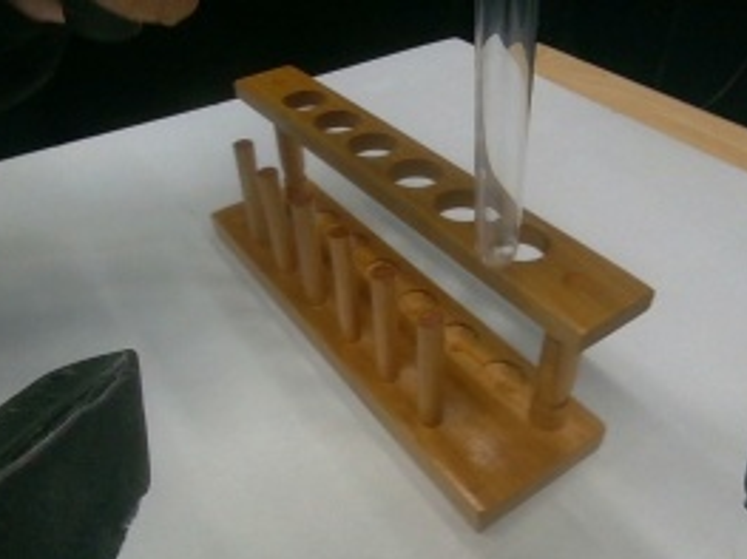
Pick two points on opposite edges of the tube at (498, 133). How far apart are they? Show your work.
Real span ≈ 1.3 cm
Edges: (475, 133), (526, 133)
Span in pixels = 526 - 475 = 51 px
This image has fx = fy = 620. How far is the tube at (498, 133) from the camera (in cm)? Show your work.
Depth = focal length · real span / span in pixels = 620 · 1.3 / 51 = 15.8 cm
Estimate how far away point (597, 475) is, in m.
0.249
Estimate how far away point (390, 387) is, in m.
0.265
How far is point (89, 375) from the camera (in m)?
0.081
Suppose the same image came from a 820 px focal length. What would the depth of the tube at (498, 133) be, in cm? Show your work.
Depth = focal length · real span / span in pixels = 820 · 1.3 / 51 = 20.9 cm
